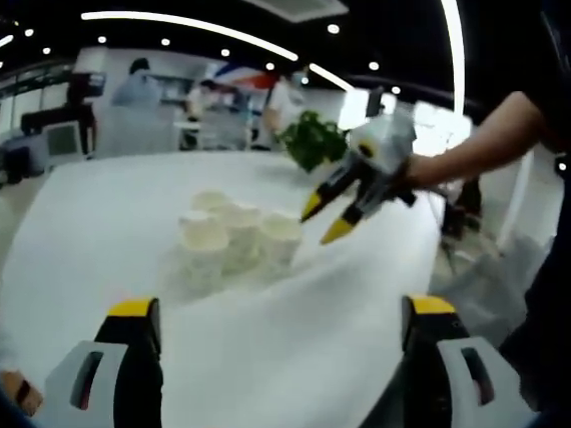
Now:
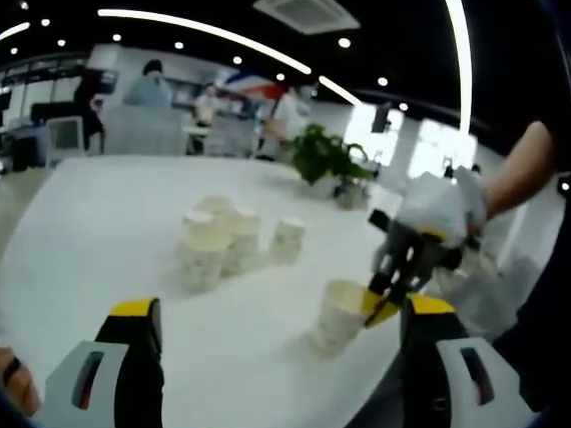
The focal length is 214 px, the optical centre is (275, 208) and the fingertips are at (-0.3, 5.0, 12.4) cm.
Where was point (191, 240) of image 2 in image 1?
[188, 241]
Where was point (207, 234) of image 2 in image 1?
[205, 233]
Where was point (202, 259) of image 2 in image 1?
[202, 260]
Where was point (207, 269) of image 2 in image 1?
[208, 270]
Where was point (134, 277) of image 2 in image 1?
[133, 283]
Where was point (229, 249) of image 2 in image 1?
[231, 246]
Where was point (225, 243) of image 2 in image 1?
[224, 241]
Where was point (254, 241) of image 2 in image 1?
[255, 234]
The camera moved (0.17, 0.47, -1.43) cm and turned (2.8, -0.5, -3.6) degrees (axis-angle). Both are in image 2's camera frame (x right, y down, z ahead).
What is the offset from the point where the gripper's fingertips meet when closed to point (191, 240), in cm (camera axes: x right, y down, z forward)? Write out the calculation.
Match in image 1: (188, 241)
Lens distortion: small
With the camera's turn undone = (188, 241) rotated by (-2.8, 0.5, 3.6) degrees = (187, 246)
Parallax in y = 246 - 240 = 6 px, too small to triangulate
Depth ≈ 27.1 cm
Right of the camera ≈ -11.4 cm
Down from the camera ≈ 4.3 cm
From the fingertips = (right, down, depth) - fingertips = (-11.4, 4.3, 27.1) - (-0.3, 5.0, 12.4) = (-11.1, -0.7, 14.7) cm
Between the fingers? no
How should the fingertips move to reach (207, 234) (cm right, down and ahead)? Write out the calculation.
Match in image 1: (205, 233)
Lens distortion: small
With the camera's turn undone = (205, 233) rotated by (-2.8, 0.5, 3.6) degrees = (205, 239)
Parallax in y = 239 - 234 = 5 px, too small to triangulate
Depth ≈ 29.1 cm
Right of the camera ≈ -9.6 cm
Down from the camera ≈ 3.7 cm
From the fingertips = (right, down, depth) - fingertips = (-9.6, 3.7, 29.1) - (-0.3, 5.0, 12.4) = (-9.3, -1.3, 16.7) cm
Between the fingers? no
